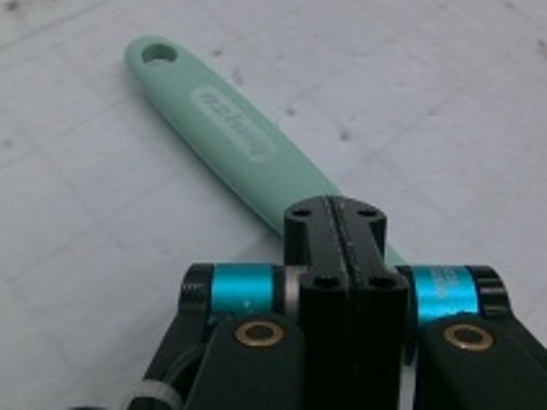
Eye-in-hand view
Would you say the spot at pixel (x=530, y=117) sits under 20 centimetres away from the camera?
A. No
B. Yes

B

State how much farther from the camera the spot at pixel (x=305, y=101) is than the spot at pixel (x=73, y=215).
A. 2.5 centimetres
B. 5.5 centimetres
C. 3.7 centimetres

A

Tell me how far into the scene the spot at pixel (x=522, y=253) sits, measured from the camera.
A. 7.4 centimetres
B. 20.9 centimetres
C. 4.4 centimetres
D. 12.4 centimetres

D

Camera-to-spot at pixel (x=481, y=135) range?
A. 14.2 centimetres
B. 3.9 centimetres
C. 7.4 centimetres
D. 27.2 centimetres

A

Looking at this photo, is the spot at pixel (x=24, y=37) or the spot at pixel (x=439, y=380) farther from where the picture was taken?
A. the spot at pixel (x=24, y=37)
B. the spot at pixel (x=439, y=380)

A

